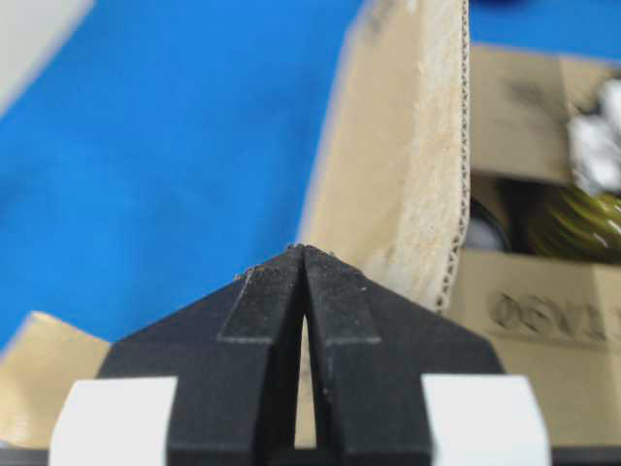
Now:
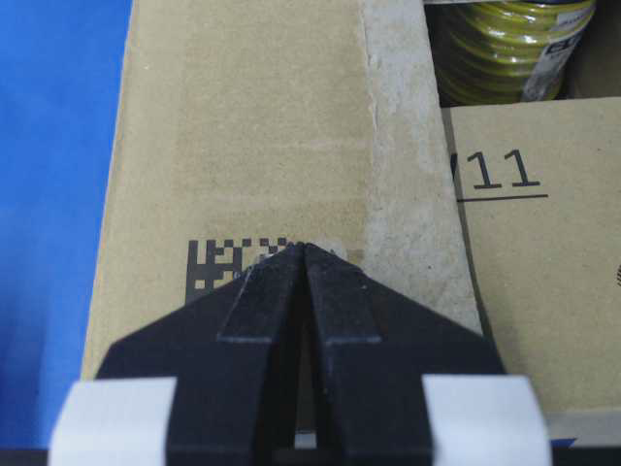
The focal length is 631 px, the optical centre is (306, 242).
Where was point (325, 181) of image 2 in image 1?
hidden
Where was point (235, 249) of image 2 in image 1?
hidden
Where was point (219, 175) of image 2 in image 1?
hidden
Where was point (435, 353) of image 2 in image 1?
on the gripper
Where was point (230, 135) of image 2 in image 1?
hidden
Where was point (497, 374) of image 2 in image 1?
on the gripper
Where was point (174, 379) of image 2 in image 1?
on the gripper
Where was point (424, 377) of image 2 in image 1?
on the gripper
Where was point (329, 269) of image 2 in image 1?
on the gripper
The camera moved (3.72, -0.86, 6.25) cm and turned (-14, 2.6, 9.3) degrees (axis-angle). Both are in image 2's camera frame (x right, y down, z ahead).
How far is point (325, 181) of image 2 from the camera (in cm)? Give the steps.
Same point in image 1: hidden, so can't triangulate
Depth by eye ≈ 16.6 cm
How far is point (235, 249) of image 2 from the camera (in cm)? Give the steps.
Same point in image 1: hidden, so can't triangulate
Depth by eye ≈ 15.8 cm
